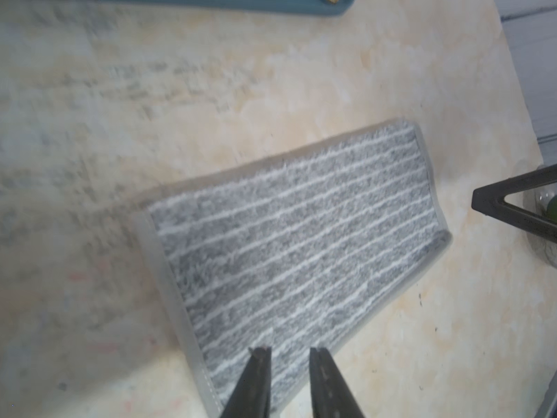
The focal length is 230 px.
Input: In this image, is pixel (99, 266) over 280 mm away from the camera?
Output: no
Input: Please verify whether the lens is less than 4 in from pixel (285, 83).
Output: no
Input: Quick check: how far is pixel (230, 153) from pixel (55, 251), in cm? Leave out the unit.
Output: 10.2
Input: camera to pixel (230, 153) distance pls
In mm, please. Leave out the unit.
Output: 155
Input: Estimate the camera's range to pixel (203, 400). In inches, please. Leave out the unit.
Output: 5.0
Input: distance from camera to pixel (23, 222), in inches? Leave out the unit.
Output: 4.3
